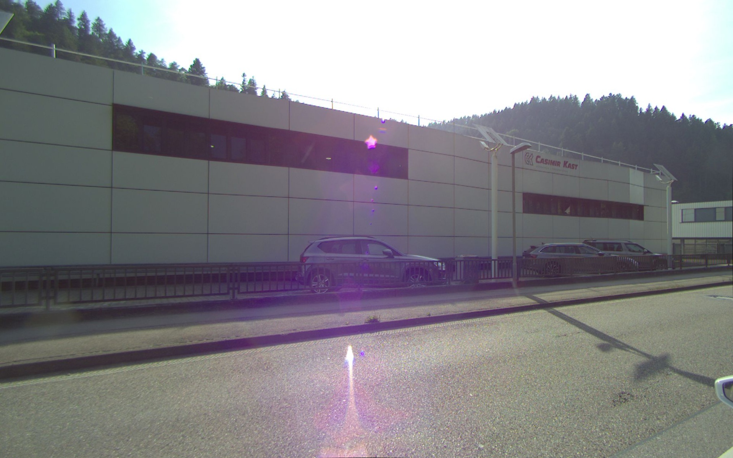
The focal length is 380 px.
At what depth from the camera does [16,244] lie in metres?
11.4

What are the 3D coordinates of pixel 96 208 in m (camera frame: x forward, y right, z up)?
(12.38, -9.00, 0.72)

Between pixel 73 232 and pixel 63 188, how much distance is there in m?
1.36

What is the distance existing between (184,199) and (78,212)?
3.13 meters

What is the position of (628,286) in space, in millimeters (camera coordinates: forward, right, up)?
(10343, 7143, -1439)

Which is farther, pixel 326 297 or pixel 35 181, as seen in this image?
pixel 35 181

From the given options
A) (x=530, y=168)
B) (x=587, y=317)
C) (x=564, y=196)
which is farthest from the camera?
(x=564, y=196)

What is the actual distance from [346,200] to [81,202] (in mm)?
9461

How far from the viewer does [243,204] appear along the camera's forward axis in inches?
575

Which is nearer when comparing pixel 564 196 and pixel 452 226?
pixel 452 226

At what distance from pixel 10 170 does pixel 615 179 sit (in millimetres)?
33952

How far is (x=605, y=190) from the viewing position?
27.6 meters

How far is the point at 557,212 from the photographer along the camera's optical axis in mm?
25096

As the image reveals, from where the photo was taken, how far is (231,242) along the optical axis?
47.4 ft

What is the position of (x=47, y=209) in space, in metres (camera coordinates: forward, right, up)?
(11.75, -10.07, 0.66)

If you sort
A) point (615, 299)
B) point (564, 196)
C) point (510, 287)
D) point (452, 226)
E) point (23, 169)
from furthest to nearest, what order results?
point (564, 196) > point (452, 226) > point (23, 169) > point (510, 287) > point (615, 299)

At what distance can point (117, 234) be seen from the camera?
1267 centimetres

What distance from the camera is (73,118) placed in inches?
476

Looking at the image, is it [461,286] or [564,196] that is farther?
[564,196]

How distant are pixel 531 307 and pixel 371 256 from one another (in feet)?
13.8

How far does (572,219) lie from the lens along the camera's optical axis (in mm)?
26078

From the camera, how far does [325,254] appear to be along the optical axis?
10385 mm

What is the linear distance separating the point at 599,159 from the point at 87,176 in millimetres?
30246
